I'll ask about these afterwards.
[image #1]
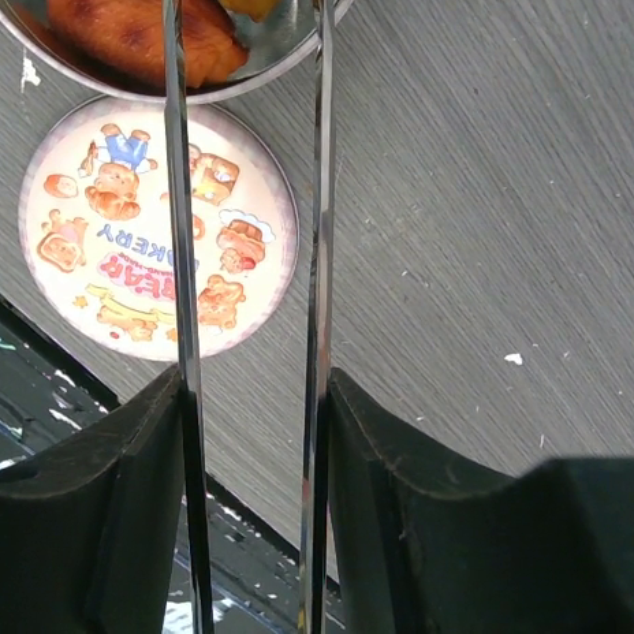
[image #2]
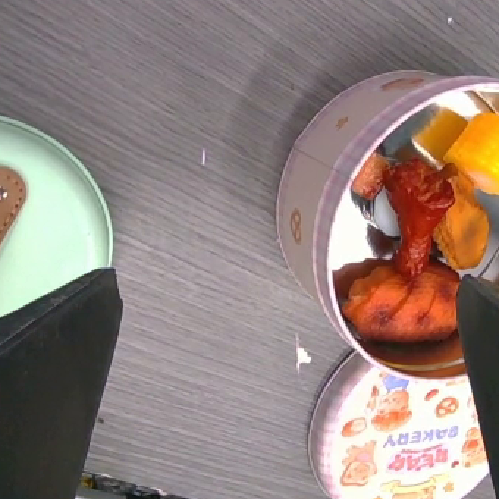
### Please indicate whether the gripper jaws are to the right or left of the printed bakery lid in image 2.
Left

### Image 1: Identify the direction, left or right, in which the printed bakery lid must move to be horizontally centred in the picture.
Right

